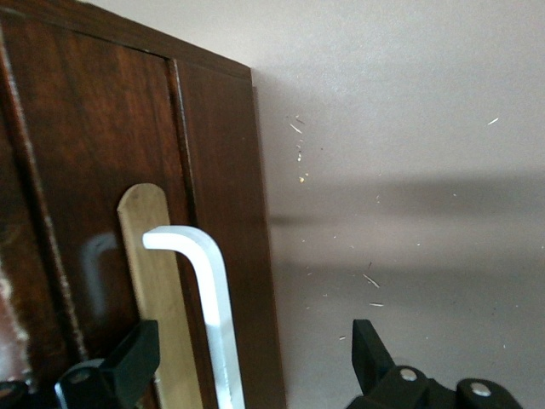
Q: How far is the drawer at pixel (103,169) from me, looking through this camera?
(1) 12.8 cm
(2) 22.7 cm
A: 1
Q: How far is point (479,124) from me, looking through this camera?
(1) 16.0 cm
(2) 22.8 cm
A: 2
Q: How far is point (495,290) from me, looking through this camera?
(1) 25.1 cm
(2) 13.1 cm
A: 1
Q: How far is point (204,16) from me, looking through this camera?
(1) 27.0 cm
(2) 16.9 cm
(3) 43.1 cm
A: 1
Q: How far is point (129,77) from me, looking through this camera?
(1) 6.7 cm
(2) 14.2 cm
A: 2
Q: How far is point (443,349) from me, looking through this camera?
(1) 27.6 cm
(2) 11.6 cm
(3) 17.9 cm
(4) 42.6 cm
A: 1
